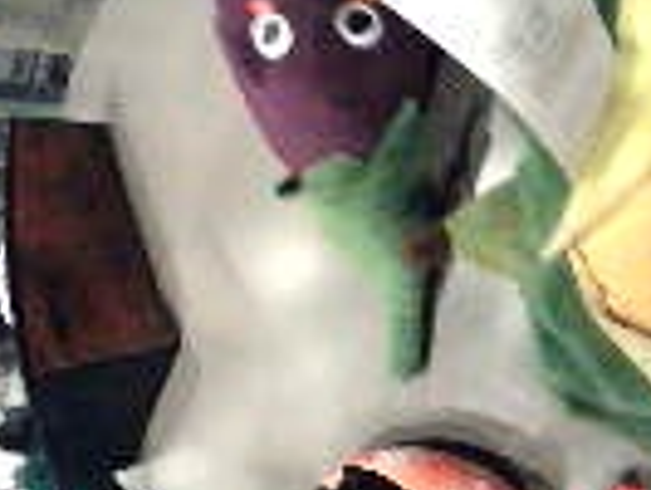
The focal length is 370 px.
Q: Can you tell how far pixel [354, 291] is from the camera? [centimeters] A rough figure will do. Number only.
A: 18
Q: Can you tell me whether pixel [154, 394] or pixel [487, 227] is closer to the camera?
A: pixel [487, 227]
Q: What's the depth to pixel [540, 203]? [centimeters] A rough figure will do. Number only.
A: 7
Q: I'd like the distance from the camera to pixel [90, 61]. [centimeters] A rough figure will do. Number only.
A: 63
